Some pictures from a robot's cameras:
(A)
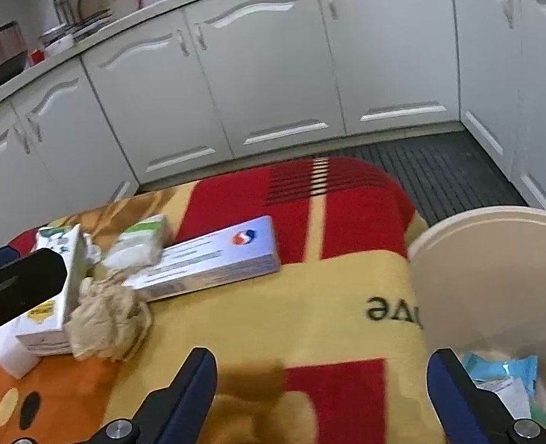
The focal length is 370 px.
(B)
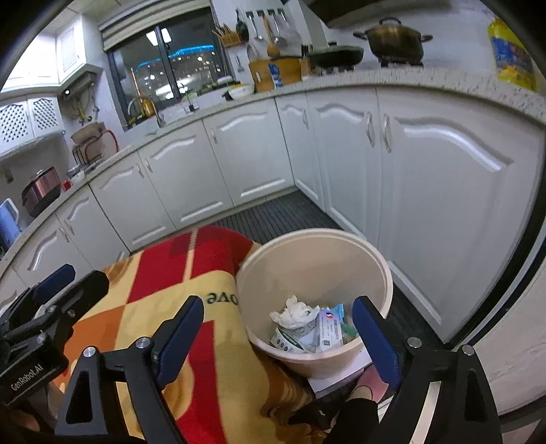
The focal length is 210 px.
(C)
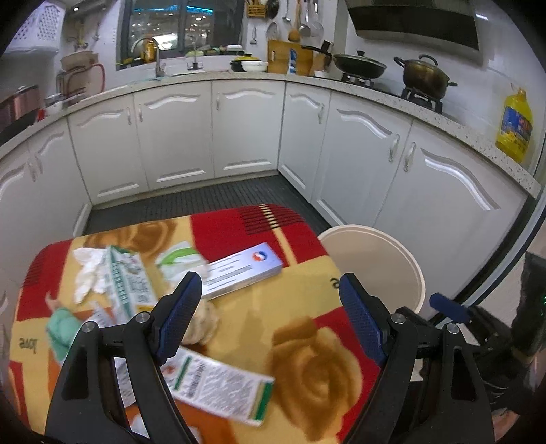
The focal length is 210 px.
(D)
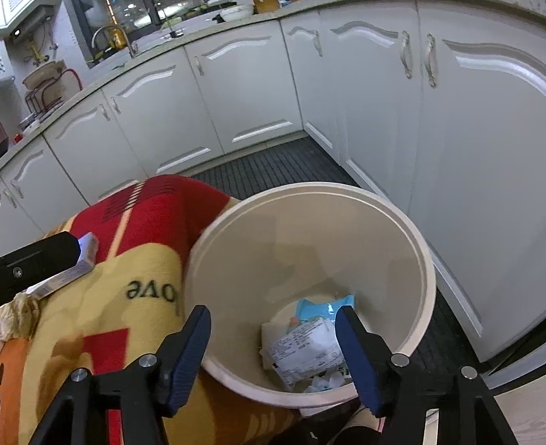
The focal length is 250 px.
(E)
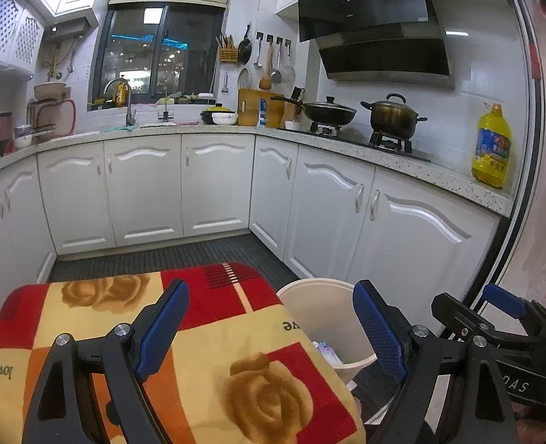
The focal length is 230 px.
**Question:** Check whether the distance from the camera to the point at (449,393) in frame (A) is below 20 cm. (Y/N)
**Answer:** Y

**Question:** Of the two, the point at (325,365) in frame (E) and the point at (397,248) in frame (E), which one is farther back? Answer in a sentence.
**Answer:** Between the point at (325,365) in frame (E) and the point at (397,248) in frame (E), the one lying at greater depth is the point at (397,248) in frame (E).

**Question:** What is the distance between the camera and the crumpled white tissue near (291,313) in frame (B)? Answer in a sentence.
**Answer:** The image puts the crumpled white tissue near (291,313) in frame (B) at a depth of 47.6 cm.

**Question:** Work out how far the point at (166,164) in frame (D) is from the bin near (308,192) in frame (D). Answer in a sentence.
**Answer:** Measured point to point, the point at (166,164) in frame (D) and the bin near (308,192) in frame (D) are 120.2 cm apart.

